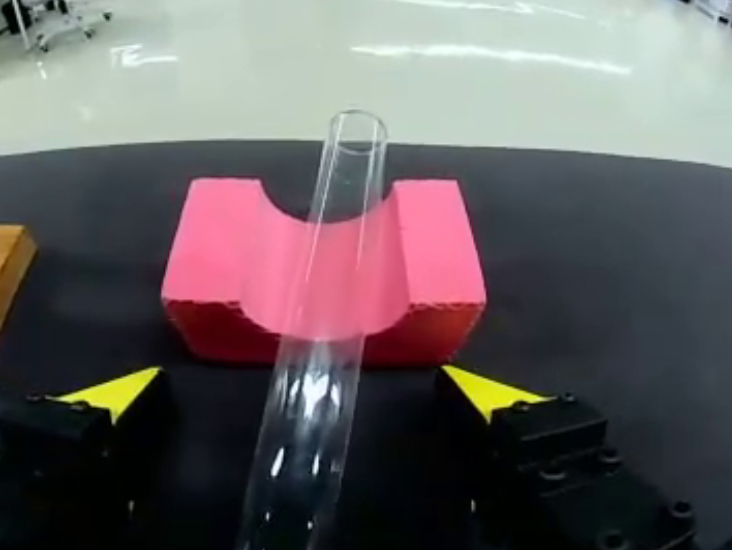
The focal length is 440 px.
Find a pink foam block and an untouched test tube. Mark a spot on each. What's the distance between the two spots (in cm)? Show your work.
Pink foam block: pixel (238, 249), depth ≈ 11.3 cm
Untouched test tube: pixel (333, 276), depth ≈ 11.8 cm
Offset across the image ≈ 2.6 cm
Depth offset = 11.8 - 11.3 = 0.5 cm
Distance = sqrt(offset across the image^2 + depth offset^2) = sqrt(2.6^2 + 0.5^2) = 2.6 cm
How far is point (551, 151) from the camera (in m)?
0.198
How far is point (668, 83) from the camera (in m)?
2.026
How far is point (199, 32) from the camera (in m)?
2.313
